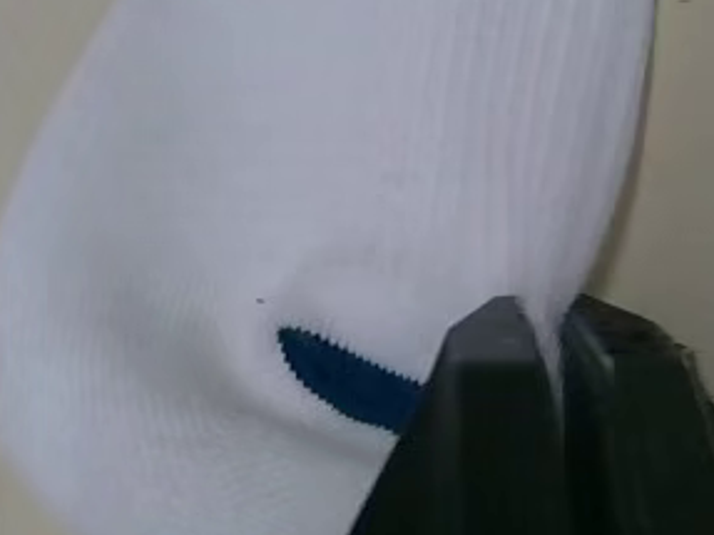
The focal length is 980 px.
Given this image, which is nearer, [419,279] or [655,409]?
[655,409]

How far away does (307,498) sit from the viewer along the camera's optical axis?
3.86 inches

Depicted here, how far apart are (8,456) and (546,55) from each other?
0.247 feet

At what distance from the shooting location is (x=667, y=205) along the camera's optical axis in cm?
10.1

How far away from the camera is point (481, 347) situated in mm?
81

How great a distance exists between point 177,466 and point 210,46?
5.4 cm

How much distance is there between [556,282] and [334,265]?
24 mm

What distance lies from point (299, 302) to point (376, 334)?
0.035 ft

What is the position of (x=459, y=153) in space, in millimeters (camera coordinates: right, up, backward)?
(11, 12, -107)

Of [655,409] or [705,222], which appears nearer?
[655,409]

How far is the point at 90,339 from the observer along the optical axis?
11.3 cm

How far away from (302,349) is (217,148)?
3.0 centimetres

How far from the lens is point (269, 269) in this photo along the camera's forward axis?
0.112 meters

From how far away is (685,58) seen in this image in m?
0.106

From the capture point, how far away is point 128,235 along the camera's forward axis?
12.0 cm

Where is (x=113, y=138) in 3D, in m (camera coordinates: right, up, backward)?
(-0.030, 0.016, -0.128)

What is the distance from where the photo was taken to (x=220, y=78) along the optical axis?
12.6cm

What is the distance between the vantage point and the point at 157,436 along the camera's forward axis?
10.6cm

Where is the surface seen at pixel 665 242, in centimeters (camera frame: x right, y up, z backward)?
(3.2, 0.3, -10.0)
